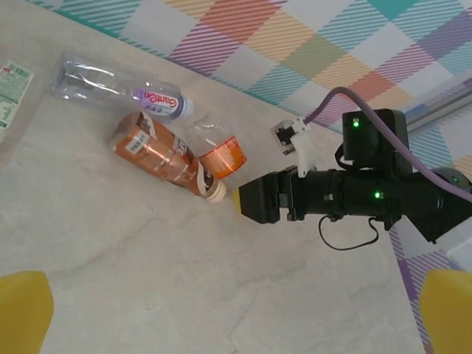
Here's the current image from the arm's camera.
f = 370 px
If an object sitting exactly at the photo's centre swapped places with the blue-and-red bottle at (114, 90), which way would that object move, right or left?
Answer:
left
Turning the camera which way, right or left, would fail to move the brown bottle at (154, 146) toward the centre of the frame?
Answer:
right
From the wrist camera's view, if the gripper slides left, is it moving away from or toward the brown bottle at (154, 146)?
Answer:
toward
